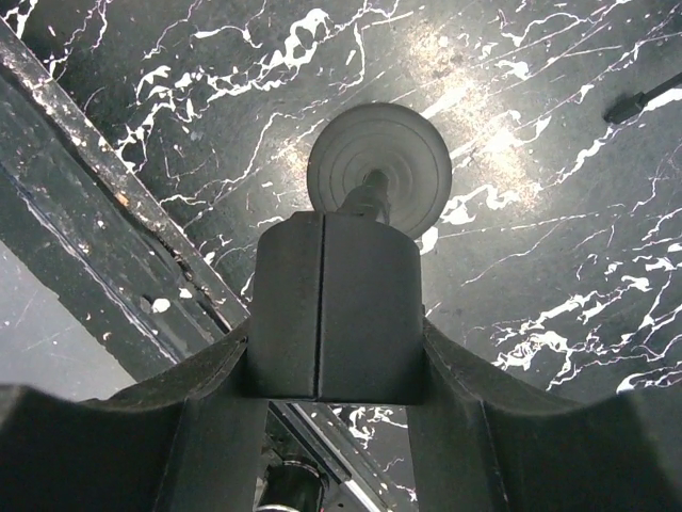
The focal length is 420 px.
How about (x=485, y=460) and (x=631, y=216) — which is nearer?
(x=485, y=460)

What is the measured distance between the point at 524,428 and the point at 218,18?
0.34 m

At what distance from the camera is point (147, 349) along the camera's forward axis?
16.20 inches

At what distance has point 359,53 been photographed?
297 millimetres

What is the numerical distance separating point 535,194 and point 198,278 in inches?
11.59

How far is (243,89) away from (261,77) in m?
0.02

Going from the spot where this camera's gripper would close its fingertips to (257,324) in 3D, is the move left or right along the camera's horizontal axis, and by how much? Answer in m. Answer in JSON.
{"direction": "left", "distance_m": 0.020}

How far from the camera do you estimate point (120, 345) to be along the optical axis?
0.41 metres

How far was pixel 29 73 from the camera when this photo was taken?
1.107 ft

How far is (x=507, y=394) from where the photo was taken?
0.07 metres

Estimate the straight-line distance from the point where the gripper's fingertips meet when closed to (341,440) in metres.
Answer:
0.32

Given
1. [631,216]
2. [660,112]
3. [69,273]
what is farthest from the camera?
[69,273]

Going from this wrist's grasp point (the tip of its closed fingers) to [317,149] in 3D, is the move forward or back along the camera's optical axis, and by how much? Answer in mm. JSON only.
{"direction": "forward", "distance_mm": 174}

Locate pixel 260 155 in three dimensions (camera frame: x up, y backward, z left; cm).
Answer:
(8.3, -33.1, 6.4)

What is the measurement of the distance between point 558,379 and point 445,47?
0.29m

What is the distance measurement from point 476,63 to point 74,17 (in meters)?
0.30

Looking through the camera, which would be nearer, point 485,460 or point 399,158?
point 485,460

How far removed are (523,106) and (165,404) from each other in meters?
0.31

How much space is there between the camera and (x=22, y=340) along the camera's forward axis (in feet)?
1.42

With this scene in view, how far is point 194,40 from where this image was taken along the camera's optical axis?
12.13 inches

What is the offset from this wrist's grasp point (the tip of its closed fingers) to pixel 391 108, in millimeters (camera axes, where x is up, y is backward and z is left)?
(131, -156, -38)

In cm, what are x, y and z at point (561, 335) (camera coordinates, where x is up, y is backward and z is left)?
(-6.3, -34.9, -18.4)

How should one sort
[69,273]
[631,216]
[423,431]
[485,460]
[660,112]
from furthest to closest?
1. [69,273]
2. [631,216]
3. [660,112]
4. [423,431]
5. [485,460]

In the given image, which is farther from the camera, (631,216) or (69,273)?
(69,273)

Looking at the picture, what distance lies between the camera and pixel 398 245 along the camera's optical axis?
10.4 cm

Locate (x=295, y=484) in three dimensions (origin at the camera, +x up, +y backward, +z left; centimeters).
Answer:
(-21.4, -39.6, 4.4)

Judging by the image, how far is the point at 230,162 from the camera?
33.7cm
